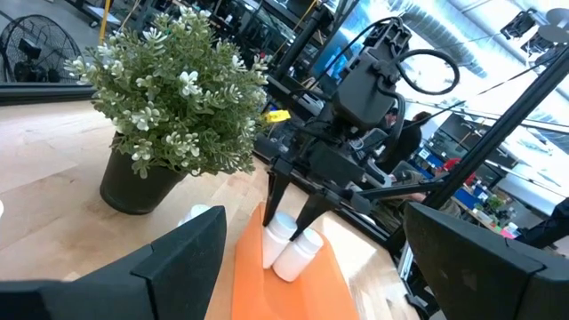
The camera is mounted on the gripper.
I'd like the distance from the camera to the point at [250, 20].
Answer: It's 424.4cm away.
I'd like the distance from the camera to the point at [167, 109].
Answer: It's 24.8cm away.
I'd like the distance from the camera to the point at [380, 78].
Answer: It's 31.1cm away.
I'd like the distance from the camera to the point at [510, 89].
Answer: It's 361.5cm away.
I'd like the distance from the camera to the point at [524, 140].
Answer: It's 392.8cm away.
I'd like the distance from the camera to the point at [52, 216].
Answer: It's 26.0cm away.
